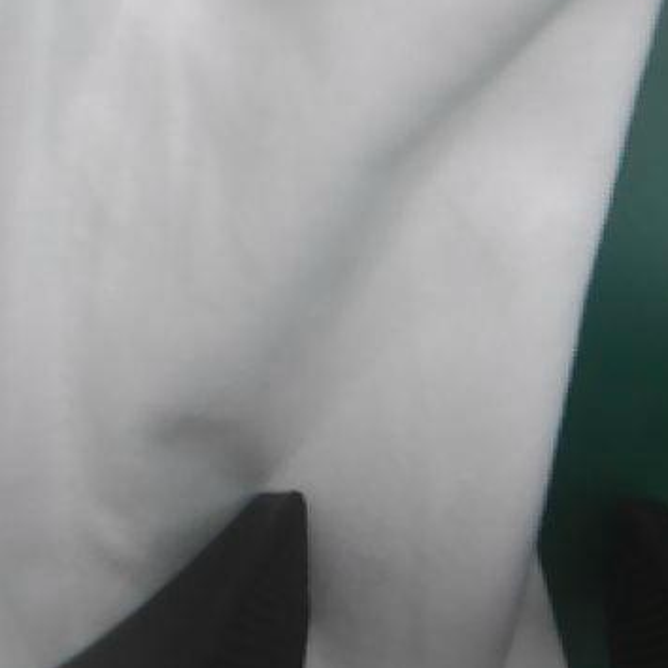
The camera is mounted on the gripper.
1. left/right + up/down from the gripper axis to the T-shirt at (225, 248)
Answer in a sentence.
You'd move 1.2 inches left and 1.5 inches up.
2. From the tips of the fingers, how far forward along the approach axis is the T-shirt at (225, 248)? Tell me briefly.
0.5 inches.
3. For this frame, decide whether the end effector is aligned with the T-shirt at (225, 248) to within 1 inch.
No.
